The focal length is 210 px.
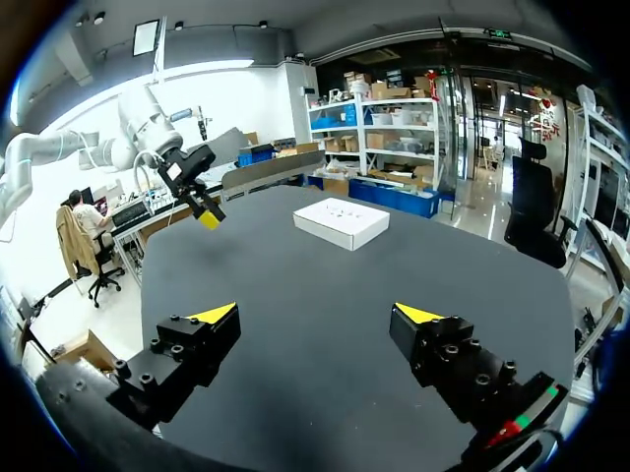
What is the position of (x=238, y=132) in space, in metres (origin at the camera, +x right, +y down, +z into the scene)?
(-1.300, -1.726, 2.950)

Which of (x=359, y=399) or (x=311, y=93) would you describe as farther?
(x=311, y=93)

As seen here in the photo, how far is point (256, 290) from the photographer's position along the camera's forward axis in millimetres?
337

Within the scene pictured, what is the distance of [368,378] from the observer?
18.5 centimetres

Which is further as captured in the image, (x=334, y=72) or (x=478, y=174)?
(x=478, y=174)

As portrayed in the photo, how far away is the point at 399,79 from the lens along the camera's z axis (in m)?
1.893

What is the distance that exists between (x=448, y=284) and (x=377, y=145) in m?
2.790

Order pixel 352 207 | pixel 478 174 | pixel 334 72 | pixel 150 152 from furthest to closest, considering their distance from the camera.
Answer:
pixel 478 174 → pixel 334 72 → pixel 352 207 → pixel 150 152

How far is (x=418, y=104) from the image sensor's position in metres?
2.063

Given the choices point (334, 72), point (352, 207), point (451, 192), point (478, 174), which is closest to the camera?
point (352, 207)

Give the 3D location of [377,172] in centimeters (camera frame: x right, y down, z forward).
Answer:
(88.7, -94.5, 287.6)

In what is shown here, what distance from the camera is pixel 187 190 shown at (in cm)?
32.4

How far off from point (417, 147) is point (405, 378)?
8.981 ft

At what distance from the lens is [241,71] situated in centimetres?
265.8

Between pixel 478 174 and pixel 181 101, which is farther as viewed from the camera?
pixel 478 174

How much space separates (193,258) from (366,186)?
245.9 cm

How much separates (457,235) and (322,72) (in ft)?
14.774

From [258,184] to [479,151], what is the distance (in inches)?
215.78

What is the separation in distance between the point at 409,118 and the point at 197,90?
3260 millimetres

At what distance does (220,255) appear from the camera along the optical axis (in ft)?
1.492

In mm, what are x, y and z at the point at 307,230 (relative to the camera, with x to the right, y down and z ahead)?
(-24, -15, 517)

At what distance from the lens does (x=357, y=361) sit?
207mm

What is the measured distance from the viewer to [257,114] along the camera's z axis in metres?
3.184
